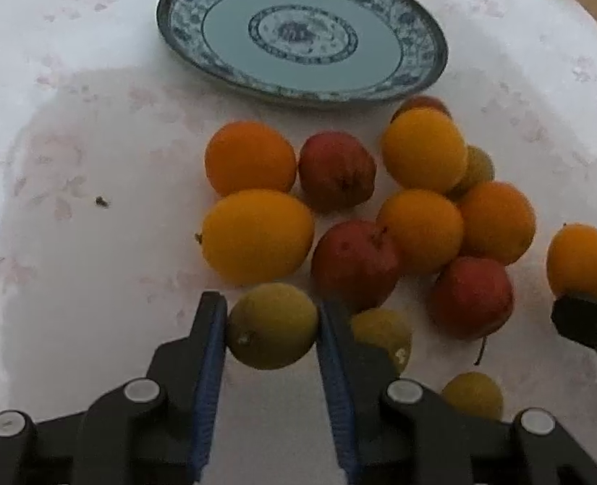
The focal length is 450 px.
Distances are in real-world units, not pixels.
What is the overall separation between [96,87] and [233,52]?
3.04 inches

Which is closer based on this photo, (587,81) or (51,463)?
(51,463)

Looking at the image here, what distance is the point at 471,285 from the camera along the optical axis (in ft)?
0.472

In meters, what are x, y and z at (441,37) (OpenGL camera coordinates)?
(0.091, 0.125, -0.245)

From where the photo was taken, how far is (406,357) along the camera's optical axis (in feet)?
0.445

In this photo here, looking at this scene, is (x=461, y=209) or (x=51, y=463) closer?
(x=51, y=463)

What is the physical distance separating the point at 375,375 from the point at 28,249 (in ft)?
0.451

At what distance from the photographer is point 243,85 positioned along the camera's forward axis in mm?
191

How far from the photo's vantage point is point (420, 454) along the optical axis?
0.217 ft

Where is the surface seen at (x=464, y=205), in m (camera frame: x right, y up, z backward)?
(0.066, 0.013, -0.167)

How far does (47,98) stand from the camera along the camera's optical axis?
194mm

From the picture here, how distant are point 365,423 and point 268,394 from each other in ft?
0.225

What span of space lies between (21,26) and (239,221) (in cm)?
23.0

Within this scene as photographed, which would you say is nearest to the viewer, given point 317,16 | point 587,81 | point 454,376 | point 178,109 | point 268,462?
point 268,462

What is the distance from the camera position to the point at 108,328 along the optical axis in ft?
0.466

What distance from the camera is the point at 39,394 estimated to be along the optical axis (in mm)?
124

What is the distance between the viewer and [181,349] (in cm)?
9.5

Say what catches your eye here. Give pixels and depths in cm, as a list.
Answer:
- empty blue-patterned plate (300,32): 24.7 cm
- small yellow-green fruit (273,324): 11.1 cm
